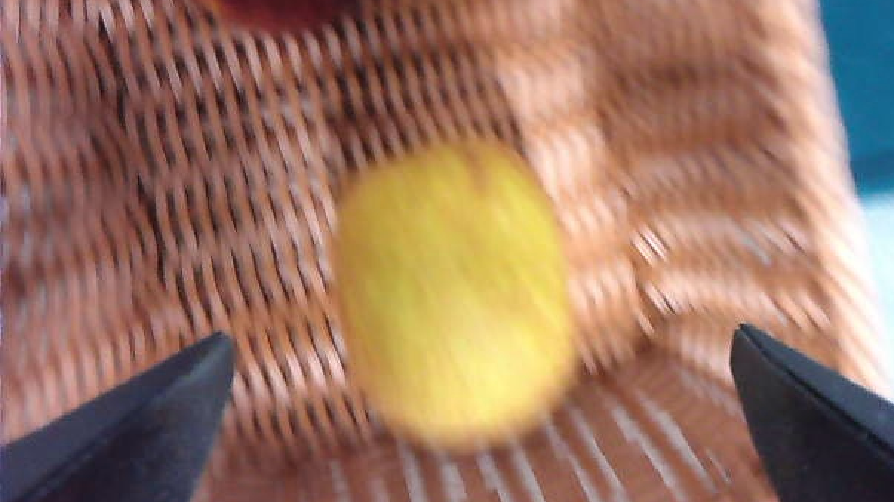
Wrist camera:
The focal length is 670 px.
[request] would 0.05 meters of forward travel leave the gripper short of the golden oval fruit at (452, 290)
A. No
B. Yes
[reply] A
